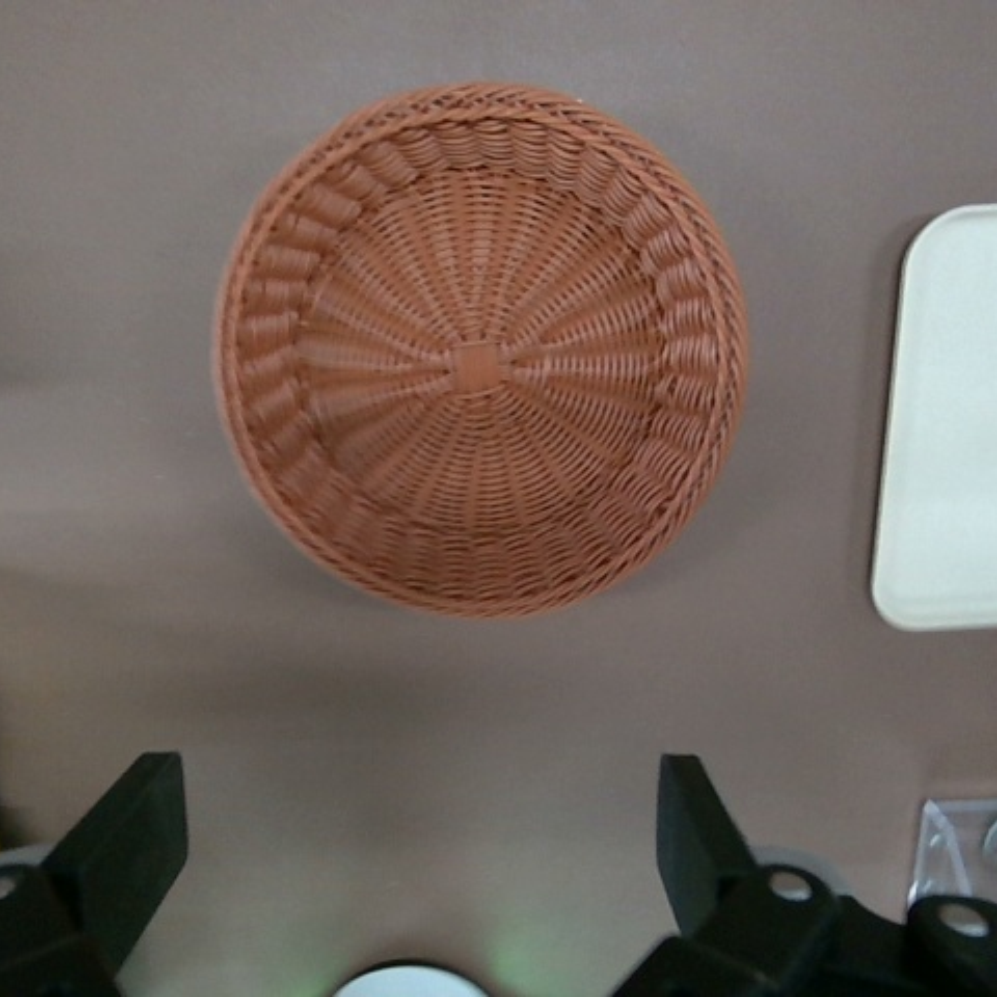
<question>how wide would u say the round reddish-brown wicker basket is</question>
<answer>~29cm</answer>
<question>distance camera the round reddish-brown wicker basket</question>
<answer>~48cm</answer>
